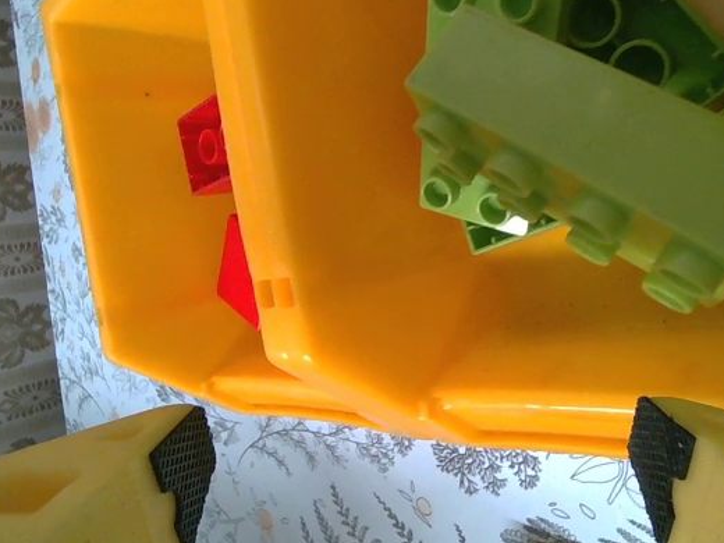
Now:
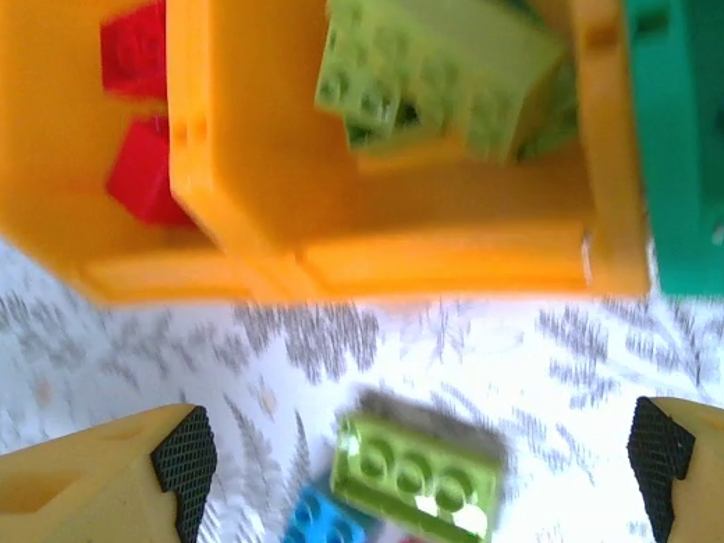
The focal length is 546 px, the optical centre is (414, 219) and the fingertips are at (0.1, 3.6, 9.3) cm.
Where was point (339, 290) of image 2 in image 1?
[493, 437]
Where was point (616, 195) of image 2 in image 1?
out of view
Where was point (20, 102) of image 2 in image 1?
[115, 226]
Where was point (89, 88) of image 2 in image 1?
[179, 190]
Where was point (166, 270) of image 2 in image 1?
[291, 390]
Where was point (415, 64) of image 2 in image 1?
[557, 189]
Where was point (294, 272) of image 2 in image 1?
[431, 425]
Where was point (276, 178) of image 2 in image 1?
[389, 317]
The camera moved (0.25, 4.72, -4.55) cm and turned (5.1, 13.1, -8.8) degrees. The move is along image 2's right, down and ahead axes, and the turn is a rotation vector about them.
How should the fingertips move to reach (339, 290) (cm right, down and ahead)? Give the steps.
Same point in image 1: (493, 437)
Lens distortion: small
Corrected for the turn = (493, 437) rotated by (-5.1, -13.1, 8.8) degrees = (329, 496)
Disparity in y = 496 − 290 = 206 px
Pixels from centre = 496 − 219 = 277 px
Depth = (focal length × move down − pixels from centre × move ahead) / disparity = (546 × 4.72 − 277 × (-4.55)) / 206 = (2577.12 − (-1260.35)) / 206 = 3837.47 / 206 = 18.6 cm
Right of the camera = (x − centre x) × depth / focal length = (339 − 414) × 18.6 / 546 = -2.6 cm
Down from the camera = (y − centre y) × depth / focal length = (290 − 219) × 18.6 / 546 = 2.4 cm
From the fingertips = (right, down, depth) − fingertips = (-2.6, 2.4, 18.6) − (0.1, 3.6, 9.3) = (-2.7, -1.2, 9.3) cm
Would the fingertips close on that exact spot? no
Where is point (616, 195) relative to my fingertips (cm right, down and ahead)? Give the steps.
Same point in image 1: out of view, so can't triangulate
Depth ≈ 12.2 cm
Right of the camera = (x − centre x) × depth / focal length = (616 − 414) × 12.2 / 546 = 4.5 cm
Down from the camera = (y − centre y) × depth / focal length = (195 − 219) × 12.2 / 546 = -0.5 cm
From the fingertips = (right, down, depth) − fingertips = (4.5, -0.5, 12.2) − (0.1, 3.6, 9.3) = (4.4, -4.1, 2.9) cm
Would the fingertips close on that exact spot? no
